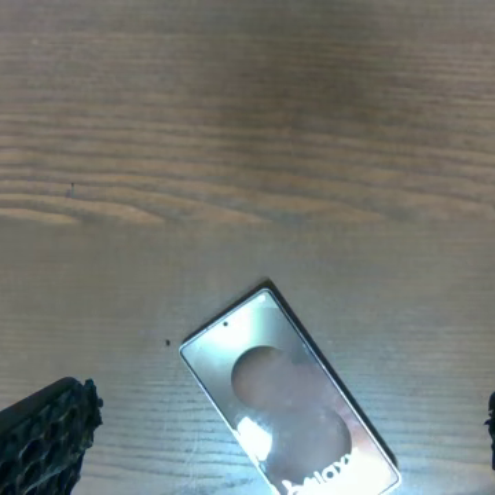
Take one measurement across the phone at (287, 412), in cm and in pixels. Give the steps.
Physical size ≈ 8.0 cm
Opposite edges: (240, 445), (337, 379)
Size in the image = sqrt((337 - 240)^2 + (445 - 379)^2) = 117 px
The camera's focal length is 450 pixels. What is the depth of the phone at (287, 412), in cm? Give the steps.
Distance from the camera = focal length * physical size / size in the image = 450 * 8.0 / 117 = 30.8 cm
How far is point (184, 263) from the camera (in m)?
0.317
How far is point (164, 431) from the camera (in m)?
0.311
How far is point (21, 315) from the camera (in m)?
0.313
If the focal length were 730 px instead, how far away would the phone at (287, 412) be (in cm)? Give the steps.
Distance from the camera = focal length * physical size / size in the image = 730 * 8.0 / 117 = 49.9 cm
